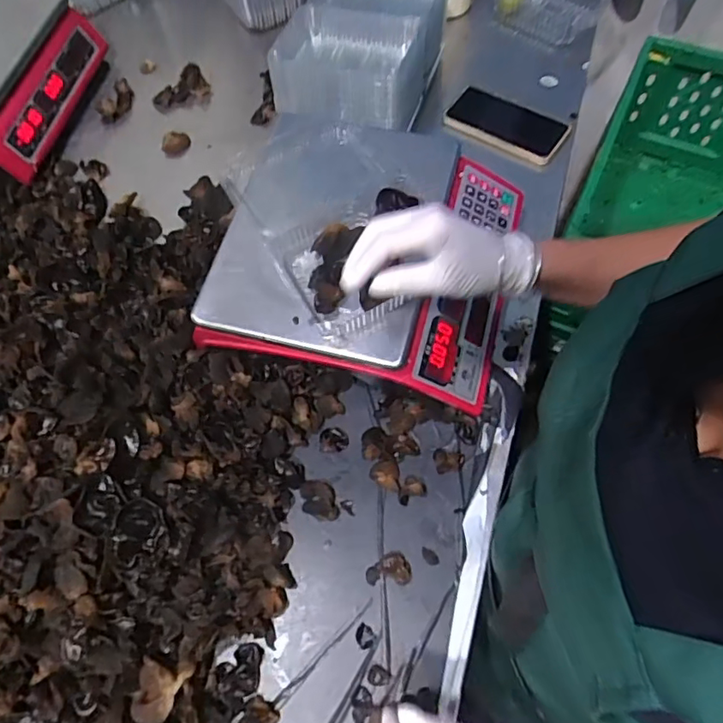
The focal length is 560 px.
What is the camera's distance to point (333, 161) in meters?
0.634

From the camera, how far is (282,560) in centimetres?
55.2

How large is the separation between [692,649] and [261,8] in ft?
3.284

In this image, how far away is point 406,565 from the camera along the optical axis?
0.544 m

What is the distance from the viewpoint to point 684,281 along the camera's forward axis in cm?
29.3

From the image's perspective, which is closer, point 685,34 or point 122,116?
point 122,116

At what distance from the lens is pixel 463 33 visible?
87.8cm

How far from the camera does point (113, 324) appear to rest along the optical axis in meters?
0.618

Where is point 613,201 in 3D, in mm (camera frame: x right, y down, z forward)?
(419, -265, 931)

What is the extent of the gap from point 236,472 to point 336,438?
112 millimetres

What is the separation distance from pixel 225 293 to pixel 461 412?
0.899 feet

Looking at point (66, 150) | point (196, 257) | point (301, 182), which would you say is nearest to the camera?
point (301, 182)

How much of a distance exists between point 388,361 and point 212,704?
1.138 ft

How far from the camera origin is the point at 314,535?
0.563 meters

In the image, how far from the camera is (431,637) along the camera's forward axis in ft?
1.716

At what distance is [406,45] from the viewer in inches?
28.26

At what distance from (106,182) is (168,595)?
58.8cm

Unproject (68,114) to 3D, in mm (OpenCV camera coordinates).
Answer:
(-436, -368, 834)

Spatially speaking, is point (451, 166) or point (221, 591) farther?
point (451, 166)

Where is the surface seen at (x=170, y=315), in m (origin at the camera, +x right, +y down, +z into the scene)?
(-0.209, -0.050, 0.616)

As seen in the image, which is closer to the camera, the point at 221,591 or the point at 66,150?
the point at 221,591

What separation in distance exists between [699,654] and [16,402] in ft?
1.772

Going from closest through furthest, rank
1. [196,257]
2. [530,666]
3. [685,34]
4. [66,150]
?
[530,666] → [196,257] → [66,150] → [685,34]
